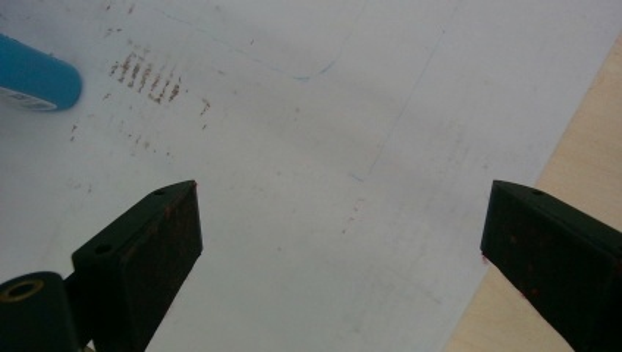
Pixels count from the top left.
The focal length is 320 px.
What distance is the spot at pixel column 599, row 165 from the camera at?
Answer:
about 11.2 inches
hey which is further back, the spot at pixel column 443, row 160 or the spot at pixel column 503, row 238
Answer:
the spot at pixel column 443, row 160
What distance separates the spot at pixel column 276, row 156 from the camera?
Answer:
about 12.2 inches
what is distance of the spot at pixel column 317, row 104 to the camera
Answer:
about 12.2 inches
Need depth of the spot at pixel column 396, row 128 from the camera.
Answer:
about 11.9 inches
The spot at pixel column 22, row 245 — depth?
Answer:
about 12.9 inches
